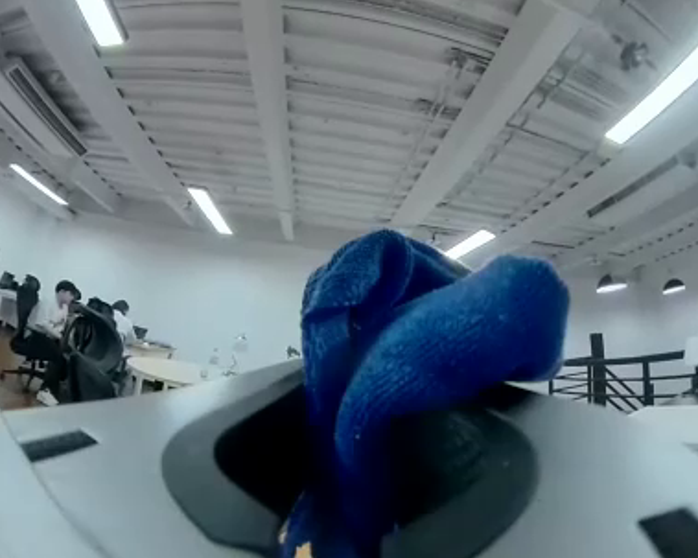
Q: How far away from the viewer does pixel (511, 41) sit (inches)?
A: approx. 44.2 inches
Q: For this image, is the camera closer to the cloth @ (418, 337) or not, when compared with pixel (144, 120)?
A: yep
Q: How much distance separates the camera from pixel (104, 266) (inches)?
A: approx. 139.4 inches
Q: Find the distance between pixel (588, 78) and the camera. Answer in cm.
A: approx. 127.5 centimetres
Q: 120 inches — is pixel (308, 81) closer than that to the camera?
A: yep
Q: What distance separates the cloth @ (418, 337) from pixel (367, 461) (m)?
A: approx. 0.042 metres
